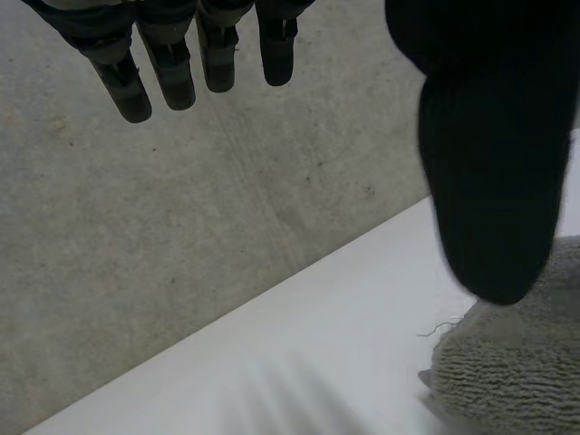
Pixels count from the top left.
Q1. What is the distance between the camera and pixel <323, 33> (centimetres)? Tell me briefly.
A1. 70.5 centimeters, roughly.

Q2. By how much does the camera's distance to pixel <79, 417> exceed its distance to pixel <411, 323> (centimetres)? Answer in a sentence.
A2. That's about 15.5 centimeters.

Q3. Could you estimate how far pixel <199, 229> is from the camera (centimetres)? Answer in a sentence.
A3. The camera is 63.4 centimeters from pixel <199, 229>.

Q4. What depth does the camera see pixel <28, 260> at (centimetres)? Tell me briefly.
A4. Around 55.3 centimeters.

